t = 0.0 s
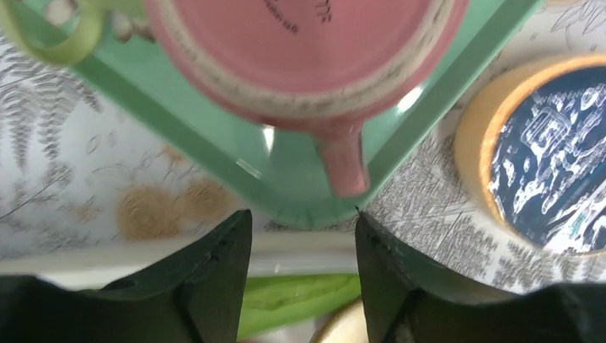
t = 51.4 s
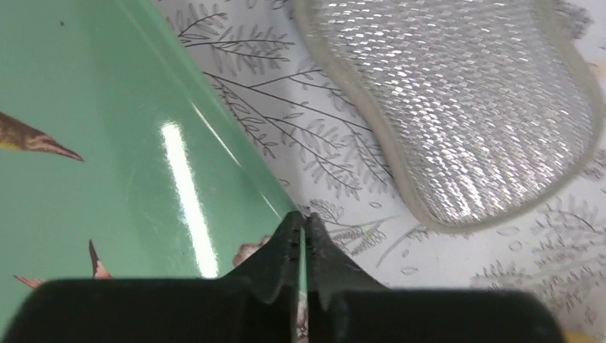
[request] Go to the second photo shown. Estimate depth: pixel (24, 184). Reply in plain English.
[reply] Pixel (24, 184) has a depth from the camera of 0.150 m.
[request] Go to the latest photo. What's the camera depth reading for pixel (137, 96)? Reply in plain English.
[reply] The distance between the lens and pixel (137, 96) is 0.143 m.
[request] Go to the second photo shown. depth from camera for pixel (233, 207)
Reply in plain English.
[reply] The range from the camera to pixel (233, 207) is 0.164 m.
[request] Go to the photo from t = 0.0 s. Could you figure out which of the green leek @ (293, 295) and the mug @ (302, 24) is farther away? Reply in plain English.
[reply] Between the green leek @ (293, 295) and the mug @ (302, 24), the object deeper in the scene is the green leek.
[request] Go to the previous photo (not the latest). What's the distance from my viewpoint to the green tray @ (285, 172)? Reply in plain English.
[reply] From where the picture was taken, the green tray @ (285, 172) is about 0.218 m away.
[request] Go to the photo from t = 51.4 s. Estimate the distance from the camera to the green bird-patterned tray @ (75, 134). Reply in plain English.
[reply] The distance between the lens and the green bird-patterned tray @ (75, 134) is 0.146 m.
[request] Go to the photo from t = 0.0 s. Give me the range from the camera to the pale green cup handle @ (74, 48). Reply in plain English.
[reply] Measured from the camera, the pale green cup handle @ (74, 48) is 0.184 m away.
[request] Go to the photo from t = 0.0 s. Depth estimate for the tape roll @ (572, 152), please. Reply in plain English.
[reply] Relative to the camera, the tape roll @ (572, 152) sits at a depth of 0.172 m.
